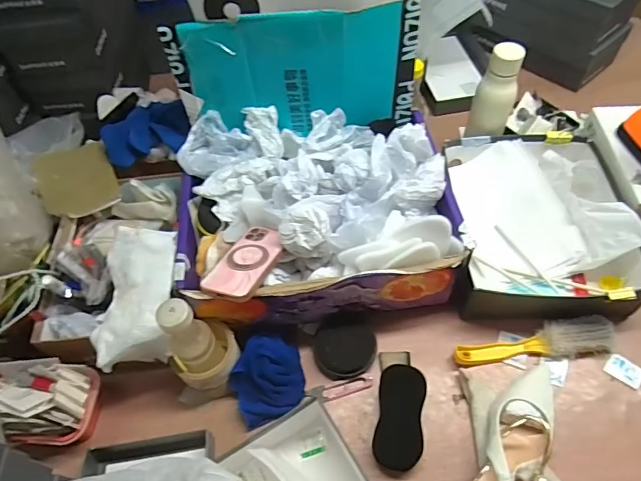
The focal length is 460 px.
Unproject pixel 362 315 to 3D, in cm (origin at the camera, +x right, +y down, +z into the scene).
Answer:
(6.5, 11.7, 70.3)

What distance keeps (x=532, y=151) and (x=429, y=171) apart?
0.273m

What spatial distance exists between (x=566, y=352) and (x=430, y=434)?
0.741ft

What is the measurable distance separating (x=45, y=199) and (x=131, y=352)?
13.77 inches

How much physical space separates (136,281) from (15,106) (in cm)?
53.8

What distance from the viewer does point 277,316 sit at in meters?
0.672

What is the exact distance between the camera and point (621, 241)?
66.2 centimetres

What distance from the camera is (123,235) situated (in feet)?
2.127

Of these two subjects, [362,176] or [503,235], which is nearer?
[362,176]

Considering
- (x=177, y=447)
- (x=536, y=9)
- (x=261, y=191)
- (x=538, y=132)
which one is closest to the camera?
(x=177, y=447)

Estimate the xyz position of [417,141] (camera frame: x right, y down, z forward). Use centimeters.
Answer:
(13.8, -14.2, 65.0)

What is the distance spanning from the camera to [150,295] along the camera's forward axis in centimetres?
61.3

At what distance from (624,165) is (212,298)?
0.669 meters

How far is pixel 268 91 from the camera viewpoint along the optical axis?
2.300ft

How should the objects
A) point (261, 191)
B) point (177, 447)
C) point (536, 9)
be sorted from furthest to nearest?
point (536, 9) > point (261, 191) > point (177, 447)

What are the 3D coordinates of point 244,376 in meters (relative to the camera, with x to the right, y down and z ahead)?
(-0.108, 0.195, 0.650)

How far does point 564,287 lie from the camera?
0.714 metres

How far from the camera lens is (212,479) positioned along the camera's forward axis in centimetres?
39.2

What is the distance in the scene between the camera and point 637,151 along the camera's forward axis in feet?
2.363

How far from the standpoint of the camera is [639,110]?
0.724 metres

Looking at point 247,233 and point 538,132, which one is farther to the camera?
point 538,132

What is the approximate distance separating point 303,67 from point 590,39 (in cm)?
61.9
